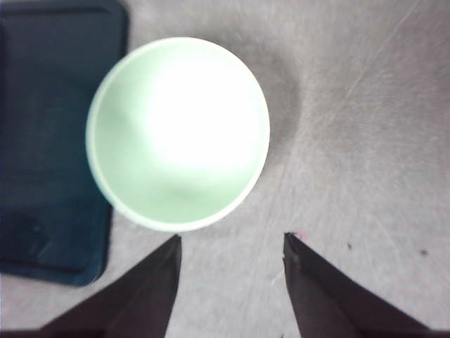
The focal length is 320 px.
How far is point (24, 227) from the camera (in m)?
0.308
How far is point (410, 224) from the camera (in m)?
0.245
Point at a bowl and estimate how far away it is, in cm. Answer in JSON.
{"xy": [177, 128], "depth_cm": 28.8}
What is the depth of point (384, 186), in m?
0.249
